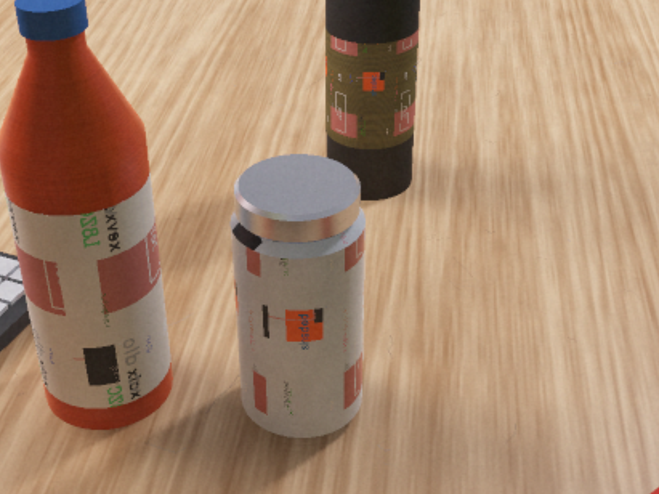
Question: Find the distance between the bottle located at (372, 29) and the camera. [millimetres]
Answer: 628 mm

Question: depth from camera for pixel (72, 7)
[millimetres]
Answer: 413 mm

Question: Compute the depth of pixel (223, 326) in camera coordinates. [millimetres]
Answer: 586 mm

